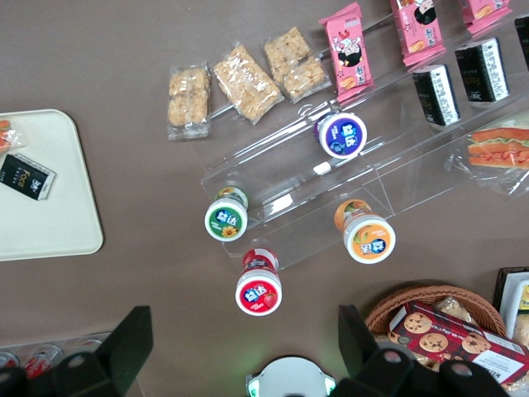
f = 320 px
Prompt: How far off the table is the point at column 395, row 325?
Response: Its height is 2.5 inches.

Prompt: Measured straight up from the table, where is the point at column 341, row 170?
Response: Its height is 0.0 inches.

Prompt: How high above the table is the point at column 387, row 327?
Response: It's 1.6 inches up.

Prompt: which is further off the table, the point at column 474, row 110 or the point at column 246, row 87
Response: The point at column 474, row 110 is higher.

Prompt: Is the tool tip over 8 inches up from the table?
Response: Yes.

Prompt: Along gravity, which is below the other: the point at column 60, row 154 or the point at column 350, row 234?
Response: The point at column 60, row 154 is lower.

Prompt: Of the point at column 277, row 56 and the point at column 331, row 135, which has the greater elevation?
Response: The point at column 331, row 135 is higher.

